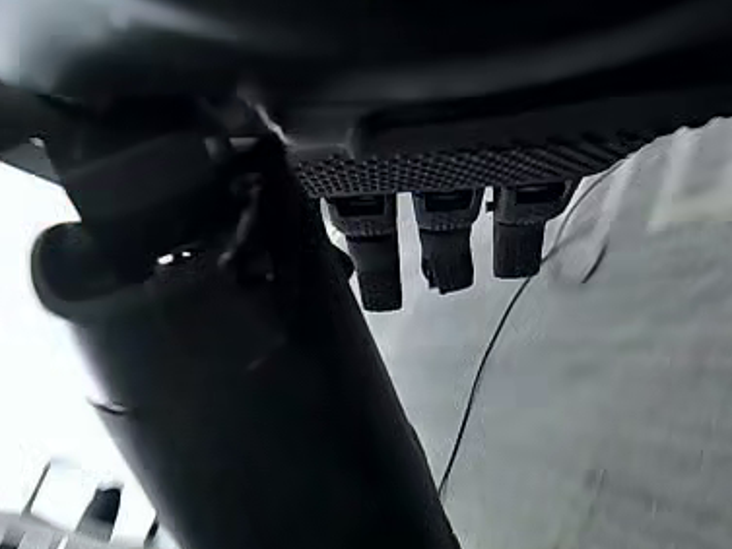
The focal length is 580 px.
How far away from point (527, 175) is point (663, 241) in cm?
91.0

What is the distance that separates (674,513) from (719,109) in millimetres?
740

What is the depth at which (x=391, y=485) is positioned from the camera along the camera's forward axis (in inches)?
2.79

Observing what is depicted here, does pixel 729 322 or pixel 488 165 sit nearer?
pixel 488 165

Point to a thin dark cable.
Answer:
[486,355]

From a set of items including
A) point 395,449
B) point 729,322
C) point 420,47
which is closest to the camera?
point 420,47

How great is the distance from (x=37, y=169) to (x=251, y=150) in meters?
0.02

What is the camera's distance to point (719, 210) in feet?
2.68

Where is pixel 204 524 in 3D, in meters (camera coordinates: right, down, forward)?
(-0.018, 0.028, 0.063)

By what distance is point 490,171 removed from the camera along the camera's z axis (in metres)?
0.07

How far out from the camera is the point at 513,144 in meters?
0.06

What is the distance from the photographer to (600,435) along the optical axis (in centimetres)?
80.3

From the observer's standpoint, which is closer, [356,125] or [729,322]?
[356,125]

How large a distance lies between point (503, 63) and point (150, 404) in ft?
0.15

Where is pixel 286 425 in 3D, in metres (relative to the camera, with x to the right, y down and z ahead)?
(-0.009, 0.017, 0.063)

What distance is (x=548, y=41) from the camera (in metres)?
0.05

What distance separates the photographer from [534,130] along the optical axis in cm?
6.0

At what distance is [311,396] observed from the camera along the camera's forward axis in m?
0.07
